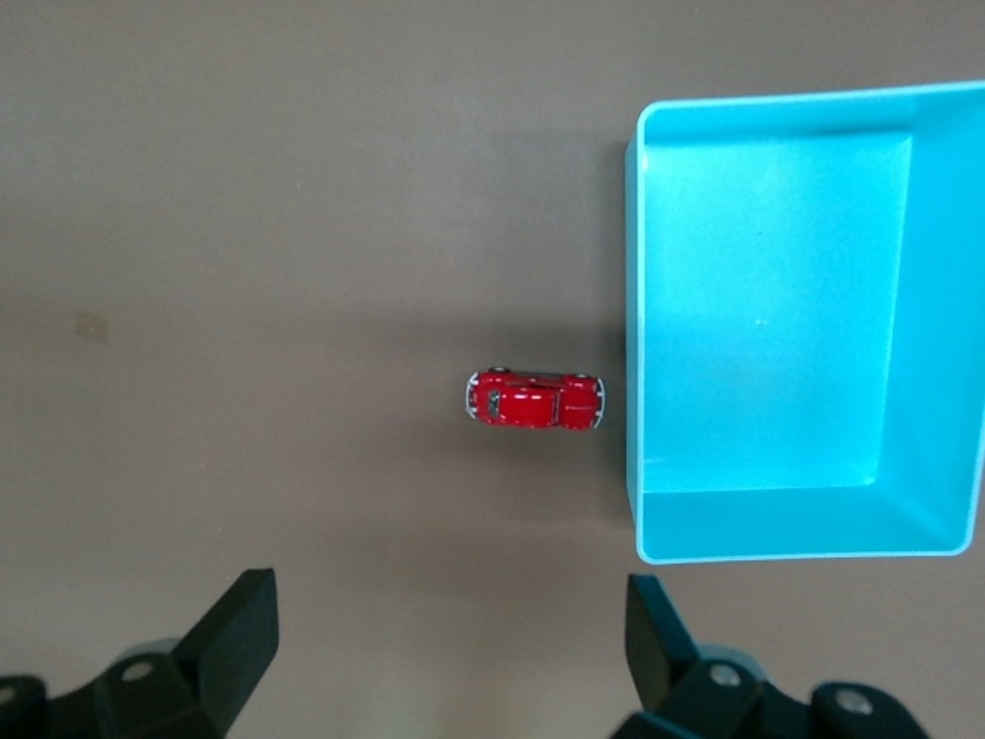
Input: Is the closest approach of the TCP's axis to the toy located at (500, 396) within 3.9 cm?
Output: Yep.
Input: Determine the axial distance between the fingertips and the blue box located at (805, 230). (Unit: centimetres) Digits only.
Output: 32.7
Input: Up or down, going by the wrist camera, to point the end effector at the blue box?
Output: up
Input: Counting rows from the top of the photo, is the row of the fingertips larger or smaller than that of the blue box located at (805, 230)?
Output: Larger.
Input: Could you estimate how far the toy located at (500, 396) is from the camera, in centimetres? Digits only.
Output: 48.0
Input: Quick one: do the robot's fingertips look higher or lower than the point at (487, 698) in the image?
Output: Higher.
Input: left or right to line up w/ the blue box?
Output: right
